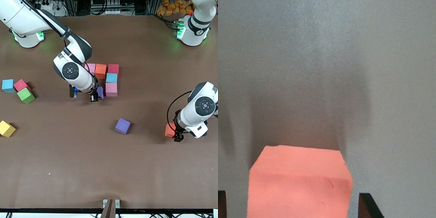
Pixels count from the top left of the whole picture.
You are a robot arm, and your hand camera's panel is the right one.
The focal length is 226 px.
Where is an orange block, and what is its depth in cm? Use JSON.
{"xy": [296, 207], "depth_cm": 13.6}
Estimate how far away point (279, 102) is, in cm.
18.6
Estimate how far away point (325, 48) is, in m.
0.179
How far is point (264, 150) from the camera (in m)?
0.174
